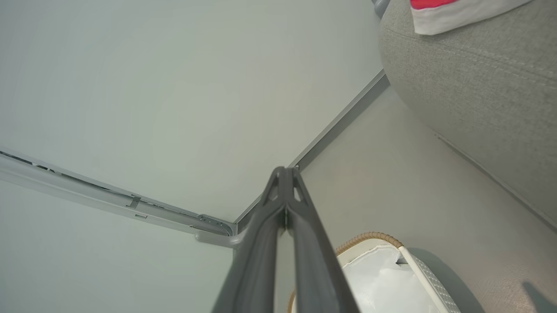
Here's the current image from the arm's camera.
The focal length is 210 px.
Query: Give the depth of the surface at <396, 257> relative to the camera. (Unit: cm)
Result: 37.2 cm
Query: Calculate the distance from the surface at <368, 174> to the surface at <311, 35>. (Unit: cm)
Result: 41.1 cm
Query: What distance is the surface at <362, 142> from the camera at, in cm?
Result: 67.6 cm
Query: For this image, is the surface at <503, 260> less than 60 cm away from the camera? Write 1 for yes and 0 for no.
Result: 1
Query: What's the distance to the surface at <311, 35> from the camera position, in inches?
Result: 21.9 in
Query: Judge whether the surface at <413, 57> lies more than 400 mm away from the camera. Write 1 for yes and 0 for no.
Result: 0
